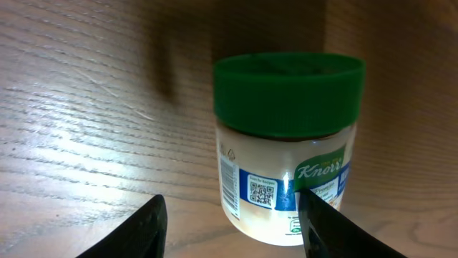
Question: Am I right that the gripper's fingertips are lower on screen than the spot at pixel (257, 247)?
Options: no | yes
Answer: no

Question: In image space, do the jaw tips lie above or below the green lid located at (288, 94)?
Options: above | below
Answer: below

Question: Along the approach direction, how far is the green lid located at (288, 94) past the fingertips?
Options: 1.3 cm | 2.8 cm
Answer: 1.3 cm

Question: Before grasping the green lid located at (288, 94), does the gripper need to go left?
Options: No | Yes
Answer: No

